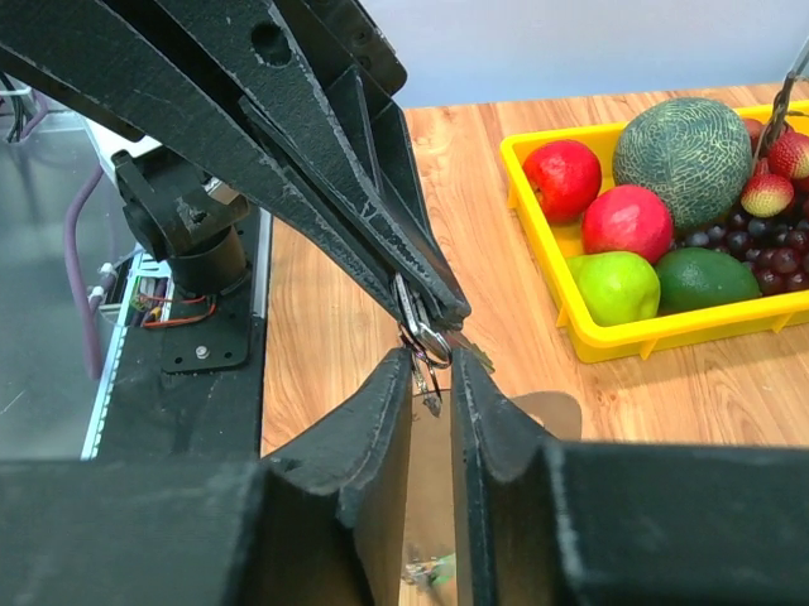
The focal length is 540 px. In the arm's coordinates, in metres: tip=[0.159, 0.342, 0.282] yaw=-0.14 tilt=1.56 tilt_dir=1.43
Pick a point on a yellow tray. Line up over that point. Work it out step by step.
Yellow tray: at (776, 312)
Where the gripper would land: (409, 365)
Offset right in the picture ~ 0.278 m
Offset up in the picture ~ 0.177 m
Picture right, in the arm's axes = (cos(yaw), sin(yaw)) = (cos(-0.14), sin(-0.14)) = (0.990, -0.140)
Picture up, in the arm's axes = (-sin(yaw), cos(yaw)) = (0.140, 0.990)
Move = offset right * picture right + offset up * picture up = 0.278 * (0.990, -0.140) + 0.177 * (0.140, 0.990) = (0.300, 0.136) m
New position = tip + move = (0.159, 0.342) + (0.300, 0.136) = (0.459, 0.478) m
Distance to move = sqrt(0.300**2 + 0.136**2) = 0.329 m
Lined up before the move (within 0.02 m)? 0.329 >= 0.02, so no
